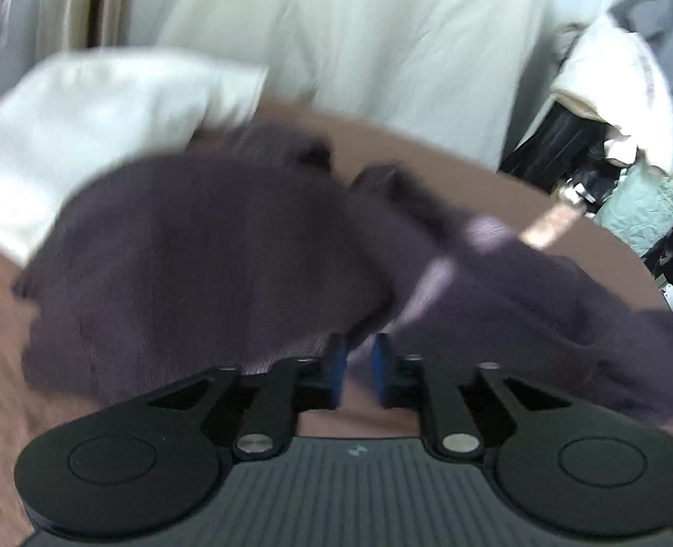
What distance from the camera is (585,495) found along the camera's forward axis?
0.039 metres

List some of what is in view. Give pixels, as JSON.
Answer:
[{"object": "dark purple knitted garment", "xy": [201, 261]}, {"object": "brownish-pink bed cover", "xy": [445, 158]}]

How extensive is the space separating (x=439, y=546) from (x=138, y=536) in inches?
1.80

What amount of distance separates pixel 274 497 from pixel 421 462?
0.027m

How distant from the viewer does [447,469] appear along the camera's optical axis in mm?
53

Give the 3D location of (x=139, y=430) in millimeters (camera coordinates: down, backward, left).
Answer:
(33, -61, 42)

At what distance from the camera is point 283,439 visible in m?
0.064

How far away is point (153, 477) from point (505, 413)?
74 mm

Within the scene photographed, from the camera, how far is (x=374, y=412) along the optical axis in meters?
0.191

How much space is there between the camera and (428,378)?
0.089 m

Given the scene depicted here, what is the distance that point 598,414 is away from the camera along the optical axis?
0.192ft

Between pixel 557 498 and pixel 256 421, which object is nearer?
pixel 557 498

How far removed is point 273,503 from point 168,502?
0.70 inches

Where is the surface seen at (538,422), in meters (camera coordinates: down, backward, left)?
(0.032, -0.061, -0.043)

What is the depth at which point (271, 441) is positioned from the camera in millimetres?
63

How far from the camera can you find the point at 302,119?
0.459 m

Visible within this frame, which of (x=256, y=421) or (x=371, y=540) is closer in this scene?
(x=371, y=540)
